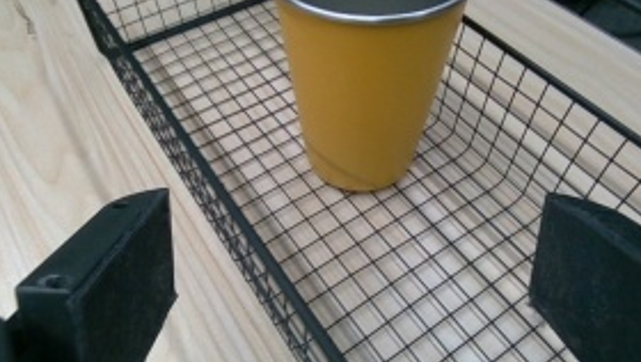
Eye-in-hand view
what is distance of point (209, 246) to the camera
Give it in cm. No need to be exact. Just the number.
25

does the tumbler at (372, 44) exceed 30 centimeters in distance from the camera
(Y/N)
N

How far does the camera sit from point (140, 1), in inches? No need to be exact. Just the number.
15

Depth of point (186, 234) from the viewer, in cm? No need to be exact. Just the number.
25

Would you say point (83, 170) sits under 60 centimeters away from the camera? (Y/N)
Y

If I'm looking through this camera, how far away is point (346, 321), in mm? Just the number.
223

